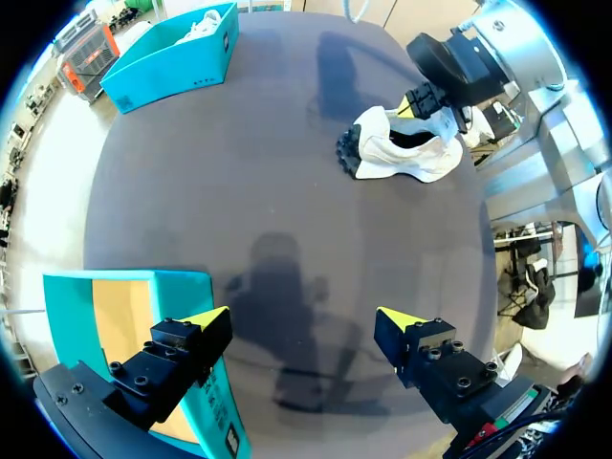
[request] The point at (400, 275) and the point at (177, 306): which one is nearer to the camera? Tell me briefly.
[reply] That's the point at (177, 306).
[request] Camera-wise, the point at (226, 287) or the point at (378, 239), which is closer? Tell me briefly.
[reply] It looks like the point at (226, 287) is nearer.
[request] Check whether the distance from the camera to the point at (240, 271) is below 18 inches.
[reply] yep
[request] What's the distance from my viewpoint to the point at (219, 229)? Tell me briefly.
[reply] The camera is 11.1 inches from the point at (219, 229).
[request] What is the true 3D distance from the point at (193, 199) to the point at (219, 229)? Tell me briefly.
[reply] Best guess: 2.8 inches.
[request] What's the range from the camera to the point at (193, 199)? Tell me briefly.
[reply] Approximately 11.2 inches.
